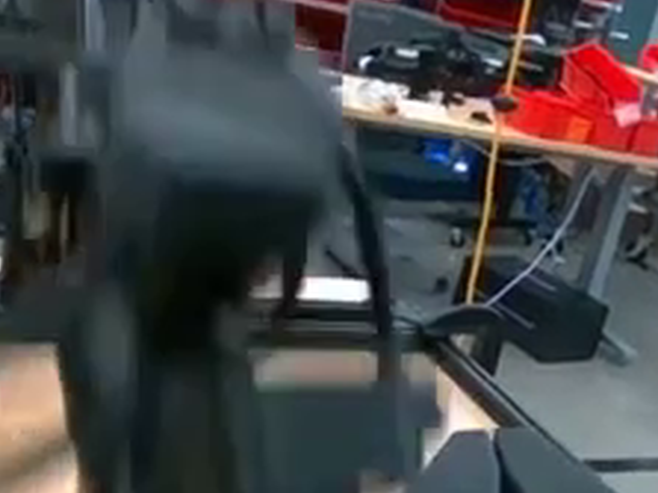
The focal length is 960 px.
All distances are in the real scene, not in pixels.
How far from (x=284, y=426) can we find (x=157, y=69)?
85 mm

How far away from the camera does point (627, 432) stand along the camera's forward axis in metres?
2.612

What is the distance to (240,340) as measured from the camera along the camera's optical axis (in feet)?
0.713

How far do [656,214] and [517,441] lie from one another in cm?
432.4

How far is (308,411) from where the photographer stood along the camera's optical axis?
21.0cm

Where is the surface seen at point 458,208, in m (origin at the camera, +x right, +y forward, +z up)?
(0.471, 3.431, 0.135)

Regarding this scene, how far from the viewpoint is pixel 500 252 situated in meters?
3.414

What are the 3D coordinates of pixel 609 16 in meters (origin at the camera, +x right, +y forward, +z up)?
(1.319, 4.469, 1.076)

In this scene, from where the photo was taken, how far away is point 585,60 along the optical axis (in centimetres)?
282.2

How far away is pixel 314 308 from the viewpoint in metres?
0.889

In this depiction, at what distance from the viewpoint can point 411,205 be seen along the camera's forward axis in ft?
10.846

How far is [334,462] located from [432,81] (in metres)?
2.641

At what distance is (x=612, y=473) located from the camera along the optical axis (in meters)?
2.379

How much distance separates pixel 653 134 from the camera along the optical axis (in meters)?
2.844

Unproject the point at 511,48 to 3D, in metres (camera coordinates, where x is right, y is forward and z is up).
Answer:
(0.580, 3.019, 0.619)
